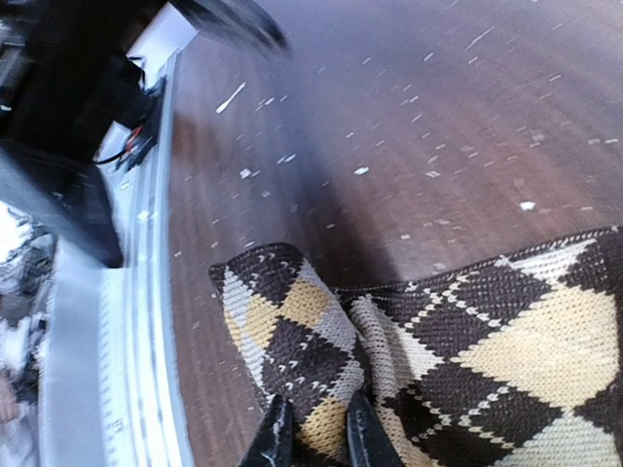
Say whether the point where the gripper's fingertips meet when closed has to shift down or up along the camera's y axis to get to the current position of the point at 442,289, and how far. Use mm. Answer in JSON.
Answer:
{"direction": "up", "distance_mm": 37}

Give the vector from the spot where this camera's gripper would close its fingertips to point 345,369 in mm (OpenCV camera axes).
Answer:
(6, -20, -13)

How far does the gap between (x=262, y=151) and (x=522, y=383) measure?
0.578 feet

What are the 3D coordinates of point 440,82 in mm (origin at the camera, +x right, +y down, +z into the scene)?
(55, -66, 130)

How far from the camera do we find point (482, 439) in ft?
0.225

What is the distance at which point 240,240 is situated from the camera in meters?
0.176

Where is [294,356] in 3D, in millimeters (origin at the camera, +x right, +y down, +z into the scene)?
(-6, 33, 82)

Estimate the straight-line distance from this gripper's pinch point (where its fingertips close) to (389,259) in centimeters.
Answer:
5.8

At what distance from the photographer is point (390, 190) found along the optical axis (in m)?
0.128

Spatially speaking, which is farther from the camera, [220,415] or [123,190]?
[123,190]

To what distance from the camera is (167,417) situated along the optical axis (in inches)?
6.60

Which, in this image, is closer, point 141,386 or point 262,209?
point 262,209

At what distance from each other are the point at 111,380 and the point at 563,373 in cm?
30.6

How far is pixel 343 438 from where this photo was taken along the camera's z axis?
2.81 inches

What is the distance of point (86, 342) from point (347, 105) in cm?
36.0

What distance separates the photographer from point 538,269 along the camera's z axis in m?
0.077

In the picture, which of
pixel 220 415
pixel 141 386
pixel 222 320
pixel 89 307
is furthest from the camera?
pixel 89 307

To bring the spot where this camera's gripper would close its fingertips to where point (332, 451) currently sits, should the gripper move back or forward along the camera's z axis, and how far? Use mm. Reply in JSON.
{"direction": "back", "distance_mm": 23}

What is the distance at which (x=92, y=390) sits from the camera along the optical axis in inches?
9.86

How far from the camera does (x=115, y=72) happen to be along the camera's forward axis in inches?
4.52

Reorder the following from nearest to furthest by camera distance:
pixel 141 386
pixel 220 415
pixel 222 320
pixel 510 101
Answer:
pixel 510 101 < pixel 220 415 < pixel 222 320 < pixel 141 386

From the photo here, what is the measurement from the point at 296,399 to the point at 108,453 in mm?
257

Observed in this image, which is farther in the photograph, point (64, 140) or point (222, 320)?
point (222, 320)

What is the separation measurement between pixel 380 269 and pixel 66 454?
0.470 meters

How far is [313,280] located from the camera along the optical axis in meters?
0.095

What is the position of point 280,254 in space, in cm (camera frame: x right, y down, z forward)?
(-1.0, 0.7, 9.4)

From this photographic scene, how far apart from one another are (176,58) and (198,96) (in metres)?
0.243
